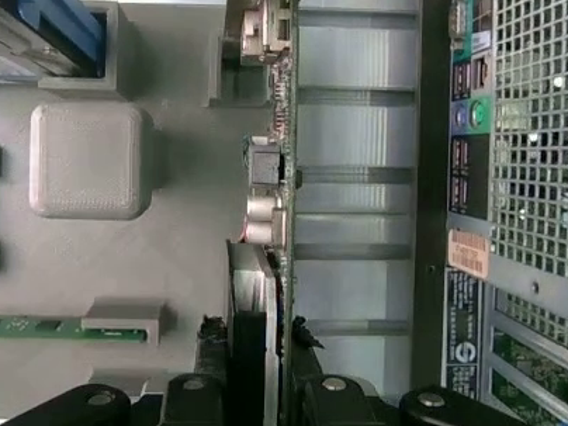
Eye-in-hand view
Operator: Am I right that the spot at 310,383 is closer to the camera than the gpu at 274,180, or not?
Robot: Yes
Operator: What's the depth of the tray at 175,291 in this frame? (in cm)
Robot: The camera is 27.9 cm from the tray at 175,291.
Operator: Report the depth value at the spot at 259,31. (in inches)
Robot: Close to 5.6 in.
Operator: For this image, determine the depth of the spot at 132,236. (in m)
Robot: Looks like 0.273 m.
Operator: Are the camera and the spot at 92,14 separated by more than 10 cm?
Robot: Yes
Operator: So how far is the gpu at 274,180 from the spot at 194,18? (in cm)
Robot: That's roughly 15.7 cm.
